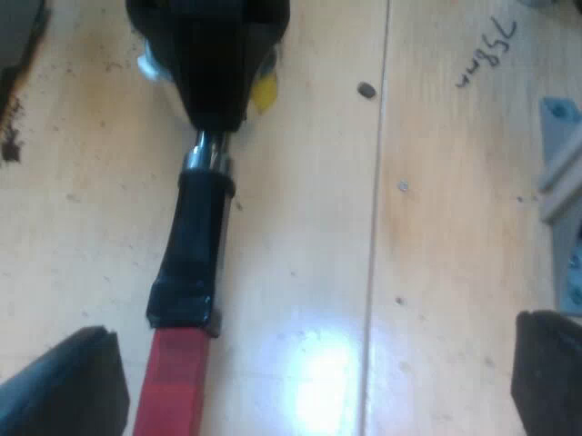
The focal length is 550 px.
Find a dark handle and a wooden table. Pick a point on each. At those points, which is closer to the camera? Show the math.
Dark handle: at (196, 246), depth ~ 23.9 cm
Wooden table: at (455, 227), depth ~ 32.7 cm
Compare the depths: 23.9 < 32.7
Answer: dark handle
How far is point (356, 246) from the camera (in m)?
0.323
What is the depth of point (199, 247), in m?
0.240
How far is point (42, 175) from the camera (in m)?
0.341
